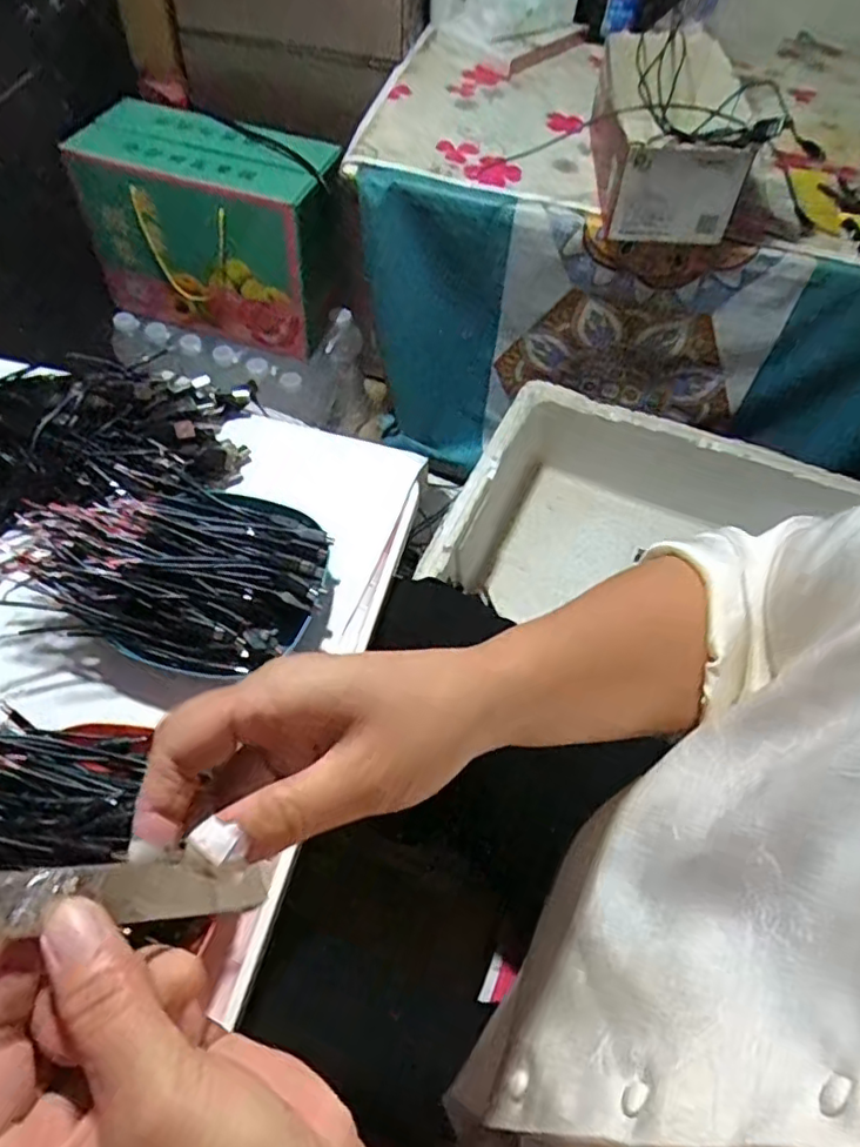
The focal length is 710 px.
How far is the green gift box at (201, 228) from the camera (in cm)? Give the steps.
Opposite edges: (63, 164), (337, 230)
Real size ≈ 40.1 cm
Size in the image = √((337 − 63)² + (230 − 164)²) = 282 px
Distance from the camera = focal length × real size ÷ size in the image = 710 × 40.1 ÷ 282 = 101.0 cm
